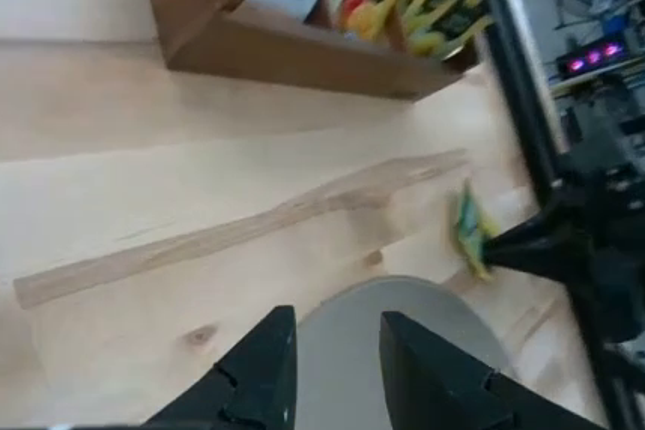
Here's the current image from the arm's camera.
Robot self-check: advance 0.23 m in gripper direction; still short of the wooden organizer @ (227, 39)? (yes/no) Answer: No.
lateral offset of the wooden organizer from the gripper fingers? Answer: Left by 0.046 m.
Up or down from the gripper's aim in the wrist cam: how far to the wooden organizer? Answer: Up by 0.068 m.
